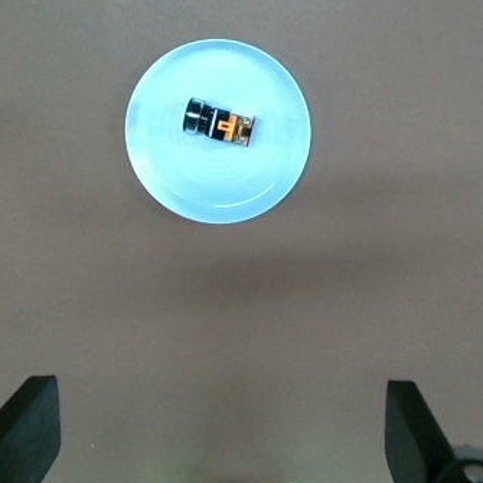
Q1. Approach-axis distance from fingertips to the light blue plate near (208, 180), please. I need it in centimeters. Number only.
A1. 42.5

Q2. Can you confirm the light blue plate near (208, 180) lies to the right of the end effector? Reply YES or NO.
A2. NO

